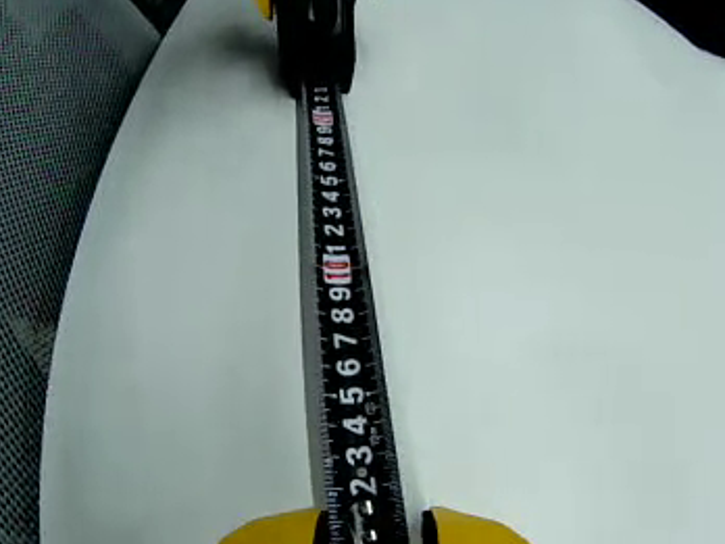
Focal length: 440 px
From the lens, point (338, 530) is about 117 mm away.
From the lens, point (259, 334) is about 167 mm away.
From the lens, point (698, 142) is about 233 mm away.
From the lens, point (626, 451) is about 136 mm away.
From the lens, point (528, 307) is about 170 mm away.
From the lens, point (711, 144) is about 233 mm away.
